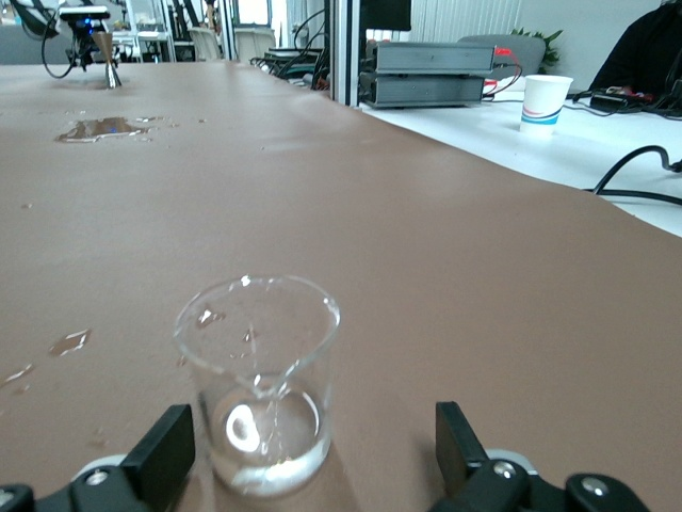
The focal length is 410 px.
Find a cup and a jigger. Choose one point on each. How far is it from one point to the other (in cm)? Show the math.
Cup: at (254, 336), depth ≈ 21.2 cm
Jigger: at (102, 40), depth ≈ 94.3 cm
Gap across the image ≈ 74.5 cm
Depth gap = 94.3 - 21.2 = 73.1 cm
Total distance = √(gap across the image² + depth gap²) = √(74.5² + 73.1²) = 104.4 cm
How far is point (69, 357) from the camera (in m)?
0.196
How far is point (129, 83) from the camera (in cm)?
105.5
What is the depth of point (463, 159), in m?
0.495
